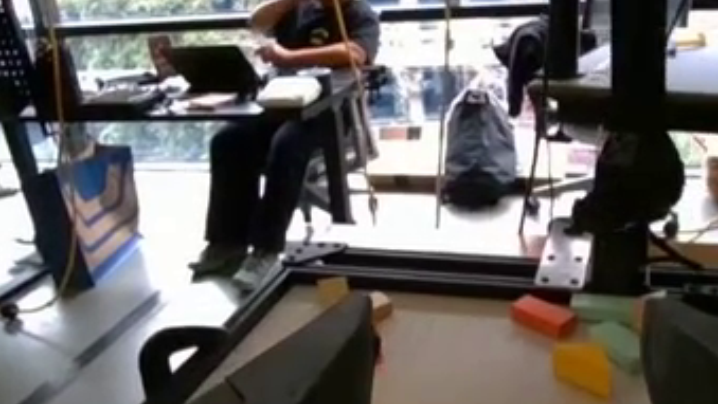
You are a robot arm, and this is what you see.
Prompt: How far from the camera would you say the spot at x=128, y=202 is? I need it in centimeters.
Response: Estimated at 326.0 centimeters.

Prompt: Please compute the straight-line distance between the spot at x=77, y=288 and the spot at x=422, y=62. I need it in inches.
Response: Around 73.0 inches, point to point.

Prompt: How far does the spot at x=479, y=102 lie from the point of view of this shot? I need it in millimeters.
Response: Its depth is about 3341 millimeters.

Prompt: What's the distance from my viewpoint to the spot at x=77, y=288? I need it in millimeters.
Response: Estimated at 2960 millimeters.

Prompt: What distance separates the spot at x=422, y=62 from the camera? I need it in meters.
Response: Close to 3.362 meters.

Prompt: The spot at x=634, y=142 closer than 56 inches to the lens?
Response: yes

